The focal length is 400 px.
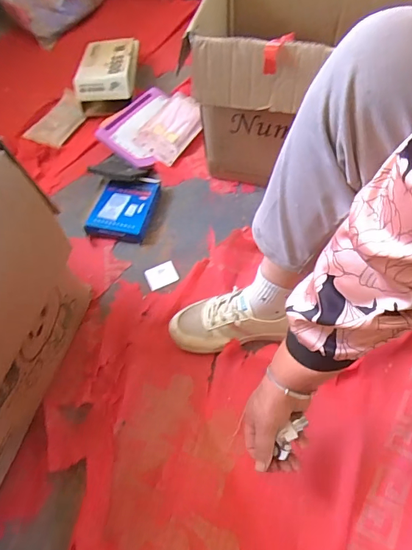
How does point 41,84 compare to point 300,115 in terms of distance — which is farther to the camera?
point 41,84

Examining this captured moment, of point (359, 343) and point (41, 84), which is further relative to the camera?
point (41, 84)

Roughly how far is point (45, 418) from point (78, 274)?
0.27 meters

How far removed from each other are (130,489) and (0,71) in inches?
46.97

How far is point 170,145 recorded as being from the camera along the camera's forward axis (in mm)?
906

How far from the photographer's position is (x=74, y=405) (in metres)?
0.64

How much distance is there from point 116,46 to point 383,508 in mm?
1220

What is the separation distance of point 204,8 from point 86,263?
49.7cm

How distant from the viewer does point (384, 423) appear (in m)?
0.59

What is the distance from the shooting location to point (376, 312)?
1.125 feet

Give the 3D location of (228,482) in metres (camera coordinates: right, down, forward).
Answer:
(0.033, 0.299, 0.572)

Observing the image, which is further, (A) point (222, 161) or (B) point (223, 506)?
(A) point (222, 161)

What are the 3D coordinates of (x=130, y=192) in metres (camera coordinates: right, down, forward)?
(-0.163, -0.177, 0.848)

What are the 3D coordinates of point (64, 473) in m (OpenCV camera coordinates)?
(-0.218, 0.305, 0.609)

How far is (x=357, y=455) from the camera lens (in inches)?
22.46

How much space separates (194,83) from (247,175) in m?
0.25

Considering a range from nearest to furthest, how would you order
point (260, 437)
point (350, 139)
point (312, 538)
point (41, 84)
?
1. point (350, 139)
2. point (260, 437)
3. point (312, 538)
4. point (41, 84)

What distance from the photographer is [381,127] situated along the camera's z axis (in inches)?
12.87

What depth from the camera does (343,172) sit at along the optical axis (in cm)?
36.8

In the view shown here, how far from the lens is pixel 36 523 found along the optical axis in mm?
576

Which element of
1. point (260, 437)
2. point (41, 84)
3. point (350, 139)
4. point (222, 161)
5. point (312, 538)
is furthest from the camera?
point (41, 84)

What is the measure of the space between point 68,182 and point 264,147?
483 mm

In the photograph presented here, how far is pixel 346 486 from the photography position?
557mm
